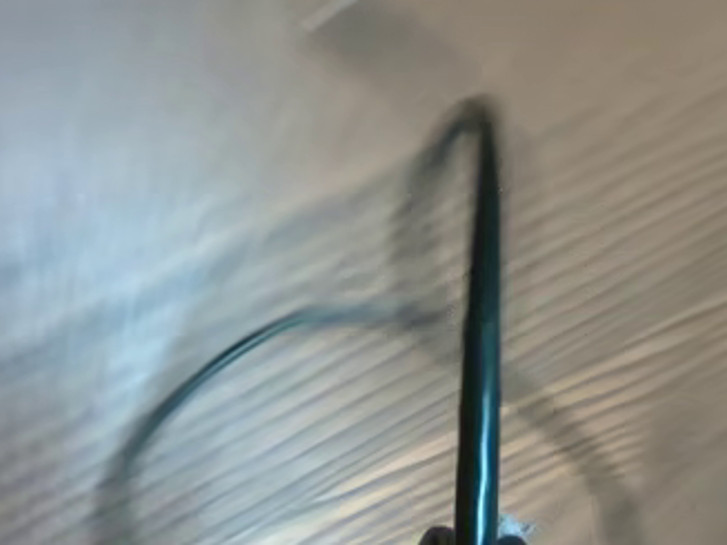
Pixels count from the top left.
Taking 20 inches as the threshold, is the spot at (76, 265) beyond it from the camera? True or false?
false
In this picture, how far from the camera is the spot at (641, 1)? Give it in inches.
15.1 inches
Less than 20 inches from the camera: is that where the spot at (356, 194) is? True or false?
true
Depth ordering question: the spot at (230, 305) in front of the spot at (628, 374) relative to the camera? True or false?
true
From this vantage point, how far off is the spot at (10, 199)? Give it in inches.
10.3 inches
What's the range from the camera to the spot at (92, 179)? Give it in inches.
10.6 inches
